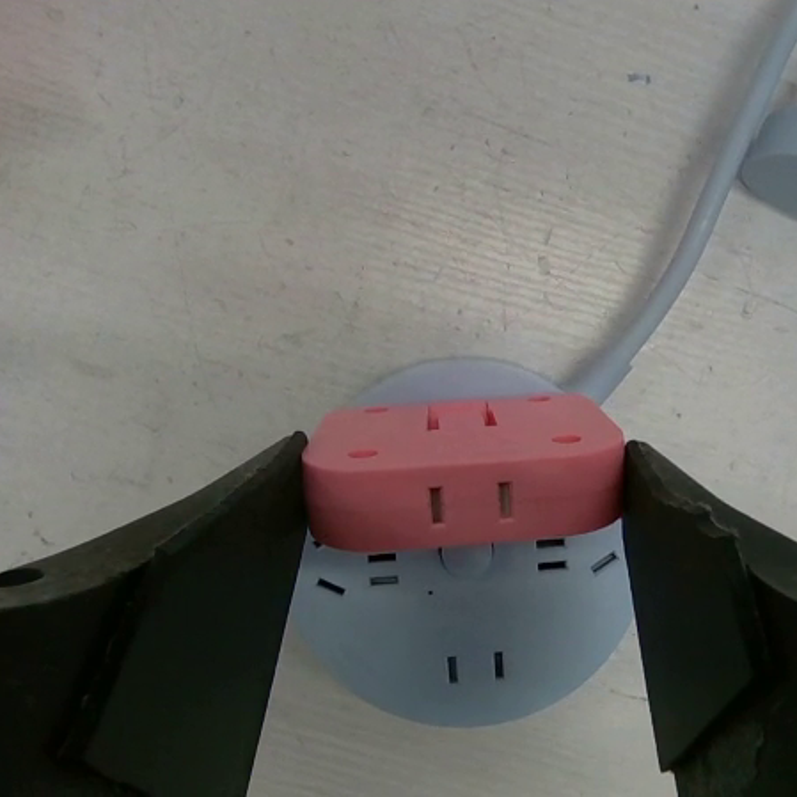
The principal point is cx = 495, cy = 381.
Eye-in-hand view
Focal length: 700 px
(1) Determine the vector, in cm, from the camera's origin to the round pale-blue socket, with components along x forward, y right, z up.
Solution: (19.3, 0.7, -7.2)
(2) Taking the point where the gripper's fingers meet when closed as the origin, give the x, y, z location of the pink rectangular plastic plug in cm along the camera axes, x forward, y right, z up.
Solution: (-2.2, 0.0, 0.1)
